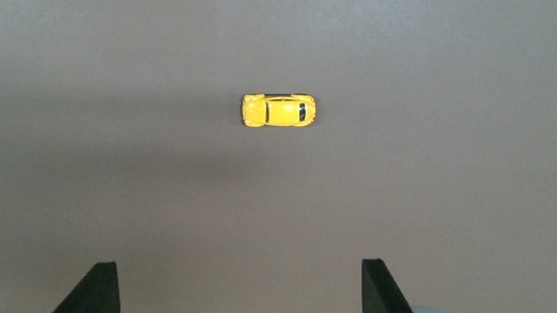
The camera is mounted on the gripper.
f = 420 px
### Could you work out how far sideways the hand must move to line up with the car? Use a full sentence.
The left/right displacement of the car relative to the tool tip is 27 millimetres right.

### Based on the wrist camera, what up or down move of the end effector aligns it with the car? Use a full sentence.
The up/down offset of the car from the tool axis, in the gripper's own frame, is 18 millimetres up.

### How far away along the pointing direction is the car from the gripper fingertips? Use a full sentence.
The forward offset of the car from the gripper's fingertips along the gripper's axis is 428 millimetres.

